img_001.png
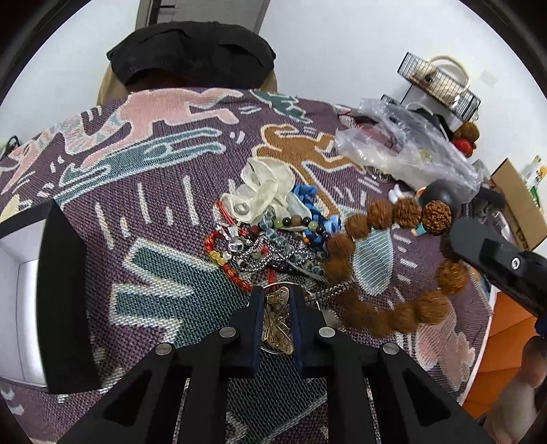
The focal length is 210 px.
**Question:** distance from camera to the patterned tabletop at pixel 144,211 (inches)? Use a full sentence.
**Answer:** The patterned tabletop at pixel 144,211 sits 6.2 inches from the camera.

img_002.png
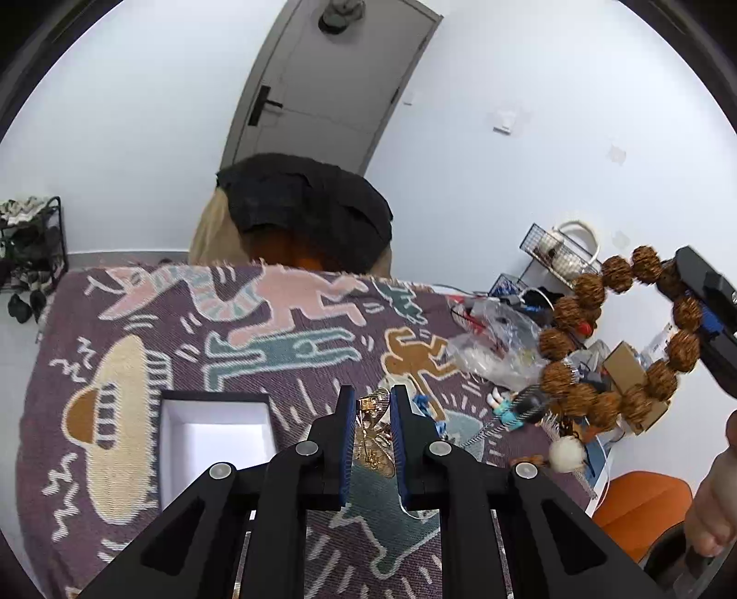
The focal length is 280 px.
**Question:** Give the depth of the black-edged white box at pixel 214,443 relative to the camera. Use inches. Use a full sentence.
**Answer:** The distance between the lens and the black-edged white box at pixel 214,443 is 9.0 inches.

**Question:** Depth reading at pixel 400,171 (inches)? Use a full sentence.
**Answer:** From where the picture was taken, pixel 400,171 is about 54.8 inches away.

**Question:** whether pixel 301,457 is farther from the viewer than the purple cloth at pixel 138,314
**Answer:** No

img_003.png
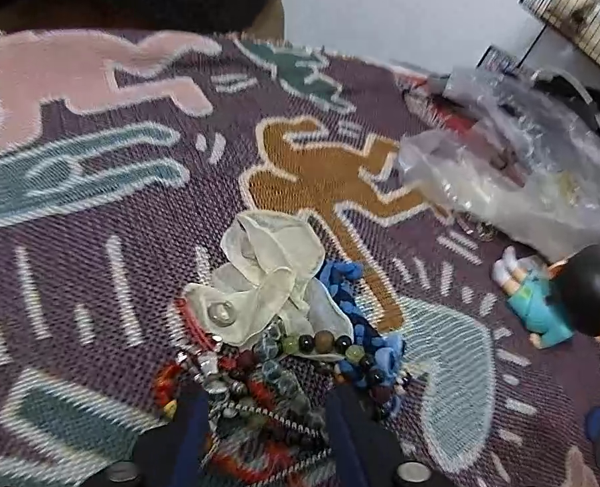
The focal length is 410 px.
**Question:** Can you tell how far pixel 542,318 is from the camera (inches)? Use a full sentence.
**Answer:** From the viewpoint of this photo, pixel 542,318 is 10.2 inches away.

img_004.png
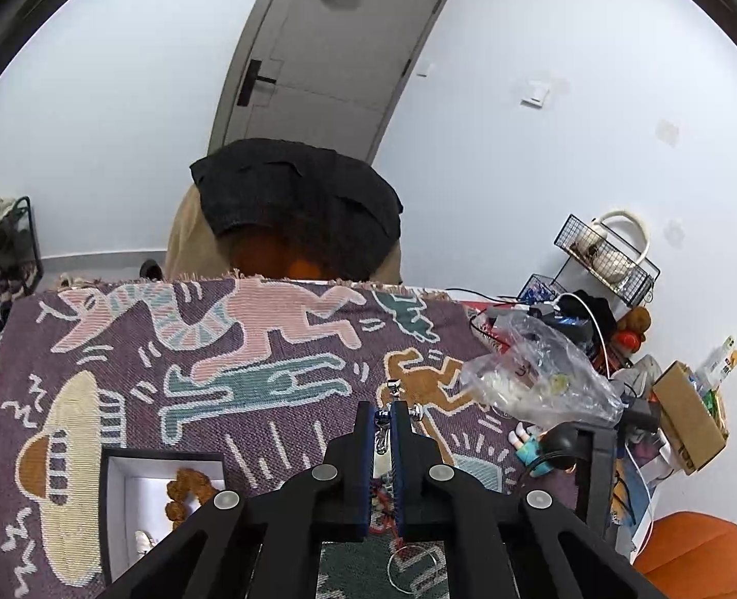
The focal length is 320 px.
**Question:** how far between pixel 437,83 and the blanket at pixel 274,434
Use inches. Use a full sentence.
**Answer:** As the crow flies, pixel 437,83 to the blanket at pixel 274,434 is 61.2 inches.

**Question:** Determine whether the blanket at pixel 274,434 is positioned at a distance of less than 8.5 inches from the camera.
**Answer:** No

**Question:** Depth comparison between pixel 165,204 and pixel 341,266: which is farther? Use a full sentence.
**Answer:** Between pixel 165,204 and pixel 341,266, the more distant from the lens is pixel 165,204.

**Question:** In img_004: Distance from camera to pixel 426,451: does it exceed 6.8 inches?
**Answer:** No

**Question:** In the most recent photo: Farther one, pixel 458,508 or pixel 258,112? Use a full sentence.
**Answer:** Of pixel 458,508 and pixel 258,112, the more distant from the viewpoint is pixel 258,112.

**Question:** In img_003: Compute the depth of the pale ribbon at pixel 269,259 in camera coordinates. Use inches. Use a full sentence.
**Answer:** The picture puts the pale ribbon at pixel 269,259 at a depth of 7.4 inches.

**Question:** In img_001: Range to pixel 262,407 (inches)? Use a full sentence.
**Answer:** Pixel 262,407 sits 4.1 inches from the camera.

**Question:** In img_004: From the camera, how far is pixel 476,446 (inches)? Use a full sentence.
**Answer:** The camera is separated from pixel 476,446 by 14.0 inches.

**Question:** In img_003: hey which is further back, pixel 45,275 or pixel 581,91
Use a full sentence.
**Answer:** Of the two, pixel 45,275 and pixel 581,91, the farther is pixel 581,91.

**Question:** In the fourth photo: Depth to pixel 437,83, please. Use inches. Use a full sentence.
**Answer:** Pixel 437,83 sits 48.3 inches from the camera.

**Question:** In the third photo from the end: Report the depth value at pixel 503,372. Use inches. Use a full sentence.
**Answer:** Looking through the camera, pixel 503,372 is about 16.8 inches away.

